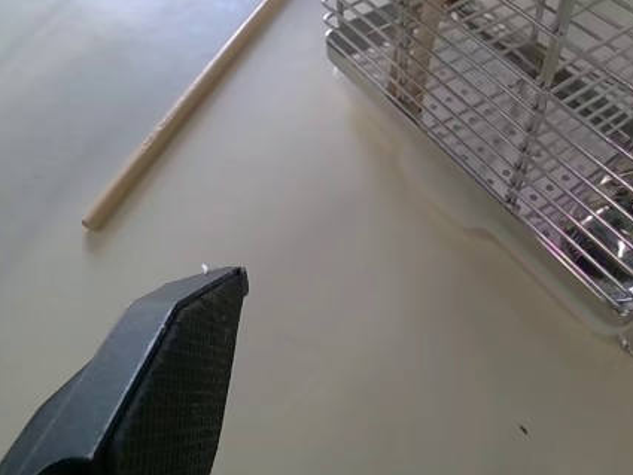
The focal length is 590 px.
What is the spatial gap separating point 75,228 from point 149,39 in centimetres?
14.4

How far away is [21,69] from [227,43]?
12.1 centimetres

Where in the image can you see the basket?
(532,85)

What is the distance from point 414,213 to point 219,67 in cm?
15.0

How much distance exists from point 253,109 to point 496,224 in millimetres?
143

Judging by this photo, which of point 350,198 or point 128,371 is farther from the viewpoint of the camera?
point 350,198

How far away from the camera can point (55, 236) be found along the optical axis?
0.276 meters

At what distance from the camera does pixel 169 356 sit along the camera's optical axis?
7.1cm

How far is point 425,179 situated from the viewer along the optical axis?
28.0 cm

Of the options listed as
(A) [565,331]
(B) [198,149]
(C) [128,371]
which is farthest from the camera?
(B) [198,149]

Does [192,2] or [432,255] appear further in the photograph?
[192,2]

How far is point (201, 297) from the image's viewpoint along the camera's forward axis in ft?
0.280

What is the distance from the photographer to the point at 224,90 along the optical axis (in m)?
0.329

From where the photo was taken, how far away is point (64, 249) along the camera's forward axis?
27.0 cm

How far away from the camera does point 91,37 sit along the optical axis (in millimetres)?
370

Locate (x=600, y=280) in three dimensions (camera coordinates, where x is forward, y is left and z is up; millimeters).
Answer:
(220, -111, -17)

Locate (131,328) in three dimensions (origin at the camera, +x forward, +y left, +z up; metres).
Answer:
(0.076, 0.023, -0.012)

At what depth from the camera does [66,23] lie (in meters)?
0.382
